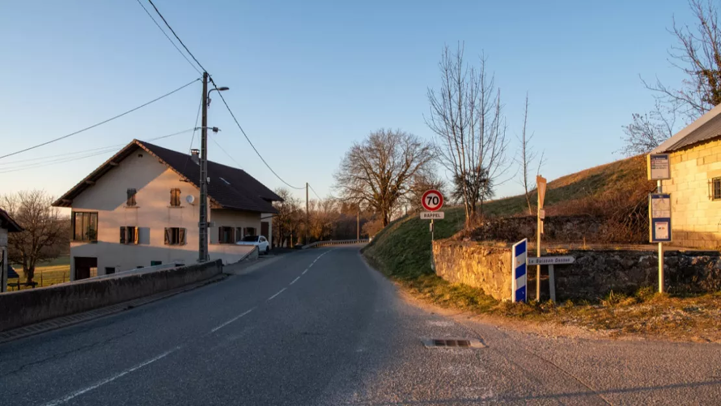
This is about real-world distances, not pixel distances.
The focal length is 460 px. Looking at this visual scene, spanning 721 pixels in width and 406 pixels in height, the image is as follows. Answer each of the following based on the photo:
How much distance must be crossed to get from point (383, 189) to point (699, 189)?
4138cm

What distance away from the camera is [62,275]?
49.1 metres

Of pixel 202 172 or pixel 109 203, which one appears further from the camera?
pixel 109 203

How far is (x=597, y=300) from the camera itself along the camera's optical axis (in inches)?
358

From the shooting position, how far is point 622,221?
15.0 m

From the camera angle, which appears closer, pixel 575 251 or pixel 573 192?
pixel 575 251

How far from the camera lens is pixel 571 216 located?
16016 millimetres

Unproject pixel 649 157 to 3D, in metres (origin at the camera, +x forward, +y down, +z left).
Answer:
(9.20, -0.91, -5.74)

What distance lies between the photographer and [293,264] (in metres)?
27.0

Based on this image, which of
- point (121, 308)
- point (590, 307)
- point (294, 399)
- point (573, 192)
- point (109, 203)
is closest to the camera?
point (294, 399)

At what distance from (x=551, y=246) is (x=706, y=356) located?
20.8ft

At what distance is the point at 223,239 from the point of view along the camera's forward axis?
3434 cm

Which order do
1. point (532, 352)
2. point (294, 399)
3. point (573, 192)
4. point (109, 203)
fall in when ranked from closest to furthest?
point (294, 399)
point (532, 352)
point (573, 192)
point (109, 203)

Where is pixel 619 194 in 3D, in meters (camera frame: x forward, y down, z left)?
(16.66, -0.29, -9.29)

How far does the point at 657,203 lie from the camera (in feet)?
29.3

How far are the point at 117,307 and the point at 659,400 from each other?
1085 cm

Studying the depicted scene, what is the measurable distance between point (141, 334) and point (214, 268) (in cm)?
1212

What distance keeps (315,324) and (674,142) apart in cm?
1082

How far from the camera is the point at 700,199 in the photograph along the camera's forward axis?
12.0m

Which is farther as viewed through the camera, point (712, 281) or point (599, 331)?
point (712, 281)

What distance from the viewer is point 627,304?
8648 mm

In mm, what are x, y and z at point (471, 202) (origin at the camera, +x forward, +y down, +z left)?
(17859, -13, -4263)

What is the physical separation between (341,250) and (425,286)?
3089 centimetres
